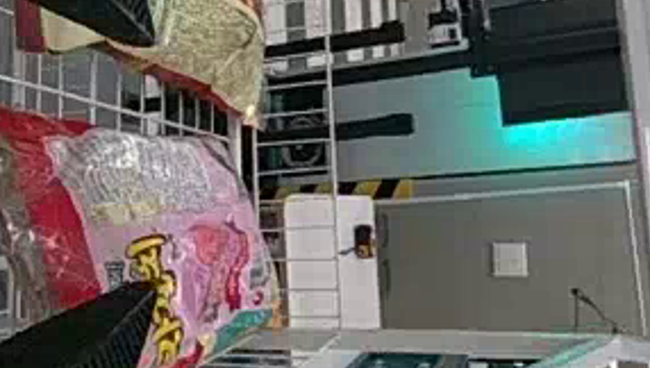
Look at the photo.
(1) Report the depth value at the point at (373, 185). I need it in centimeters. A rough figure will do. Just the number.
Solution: 201
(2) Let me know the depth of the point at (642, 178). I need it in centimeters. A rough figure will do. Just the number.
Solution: 36
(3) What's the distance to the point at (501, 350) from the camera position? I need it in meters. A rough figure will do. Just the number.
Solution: 0.40
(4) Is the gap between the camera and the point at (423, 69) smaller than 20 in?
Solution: No
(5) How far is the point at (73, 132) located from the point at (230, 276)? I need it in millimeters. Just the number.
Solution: 129
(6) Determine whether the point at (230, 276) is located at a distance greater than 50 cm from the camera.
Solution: No
